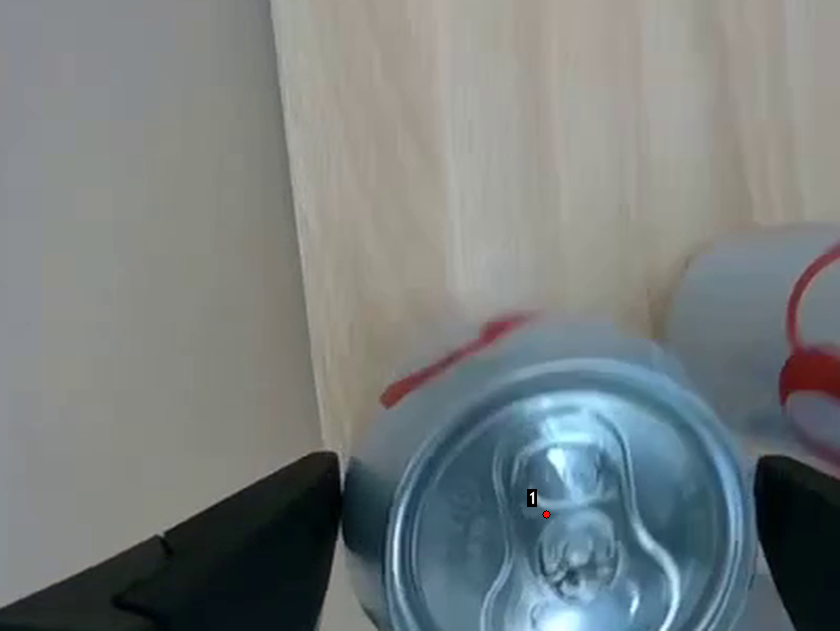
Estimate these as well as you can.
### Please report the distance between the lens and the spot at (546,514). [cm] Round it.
9

